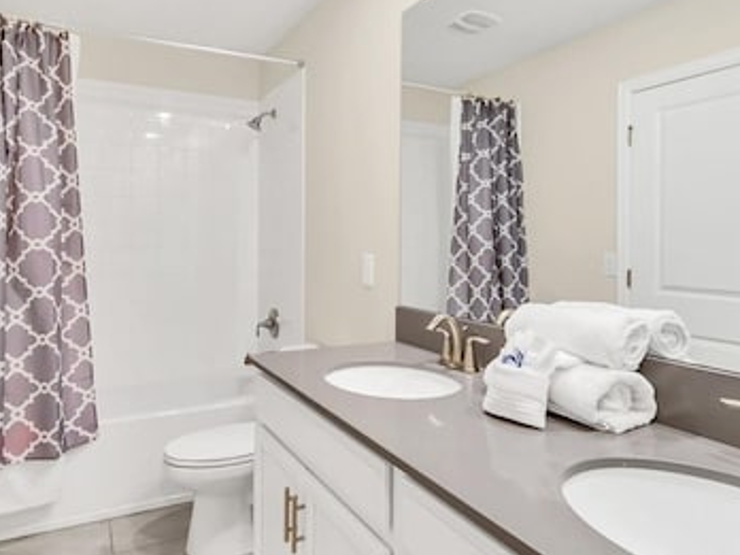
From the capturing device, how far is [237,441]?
2.33m

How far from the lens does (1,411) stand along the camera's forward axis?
217cm

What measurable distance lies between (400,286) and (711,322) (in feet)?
3.48

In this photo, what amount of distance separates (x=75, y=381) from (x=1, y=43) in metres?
1.41

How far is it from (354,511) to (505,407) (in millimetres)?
373

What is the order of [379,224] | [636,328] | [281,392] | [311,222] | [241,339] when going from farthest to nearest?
1. [241,339]
2. [311,222]
3. [379,224]
4. [281,392]
5. [636,328]

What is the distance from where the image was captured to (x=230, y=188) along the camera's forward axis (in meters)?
3.31

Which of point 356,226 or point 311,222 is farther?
point 311,222

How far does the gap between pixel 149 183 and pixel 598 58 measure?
257cm

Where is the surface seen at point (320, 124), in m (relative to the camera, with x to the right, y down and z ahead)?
(-0.24, -0.72, 2.55)

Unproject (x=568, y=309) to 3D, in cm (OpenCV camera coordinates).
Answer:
(45, 7, 123)

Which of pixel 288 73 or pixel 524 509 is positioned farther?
pixel 288 73

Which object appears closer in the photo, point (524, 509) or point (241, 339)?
point (524, 509)

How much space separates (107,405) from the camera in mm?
2910

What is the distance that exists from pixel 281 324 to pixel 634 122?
7.27 feet

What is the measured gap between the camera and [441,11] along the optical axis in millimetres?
1716

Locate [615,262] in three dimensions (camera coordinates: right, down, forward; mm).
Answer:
(556, -36, 1242)

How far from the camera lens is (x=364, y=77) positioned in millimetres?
2142

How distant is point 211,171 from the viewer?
3.25 metres

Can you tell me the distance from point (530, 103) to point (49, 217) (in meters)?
1.93

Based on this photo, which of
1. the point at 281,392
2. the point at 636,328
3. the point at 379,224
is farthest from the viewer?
the point at 379,224

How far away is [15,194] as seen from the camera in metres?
2.19

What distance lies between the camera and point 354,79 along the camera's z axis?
2227 mm
